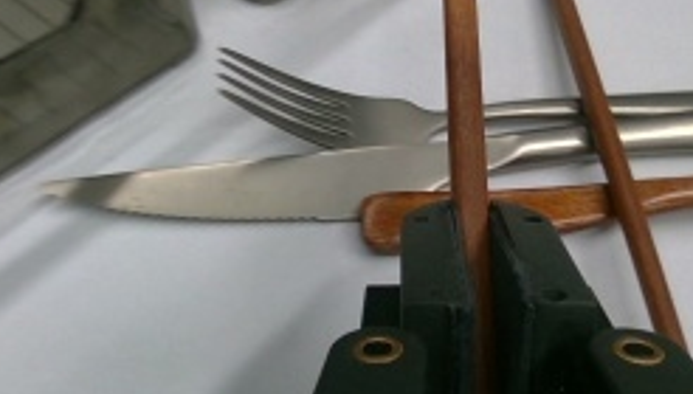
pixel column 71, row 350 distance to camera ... 15 centimetres
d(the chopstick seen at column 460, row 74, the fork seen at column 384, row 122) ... 8 centimetres
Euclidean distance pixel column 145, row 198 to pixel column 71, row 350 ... 4 centimetres
